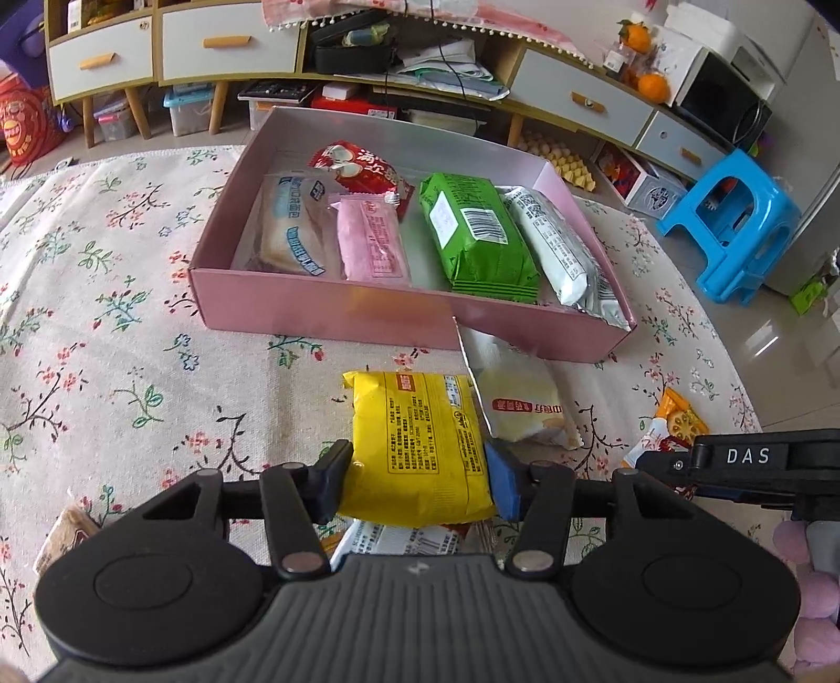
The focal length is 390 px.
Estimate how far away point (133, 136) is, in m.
0.788
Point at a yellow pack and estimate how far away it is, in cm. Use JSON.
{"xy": [418, 468], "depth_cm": 12.9}
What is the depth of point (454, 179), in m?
0.244
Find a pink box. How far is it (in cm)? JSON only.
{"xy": [234, 300], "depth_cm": 17.0}
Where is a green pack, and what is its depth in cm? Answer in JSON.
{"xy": [485, 257], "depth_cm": 21.3}
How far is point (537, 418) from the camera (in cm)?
18.6
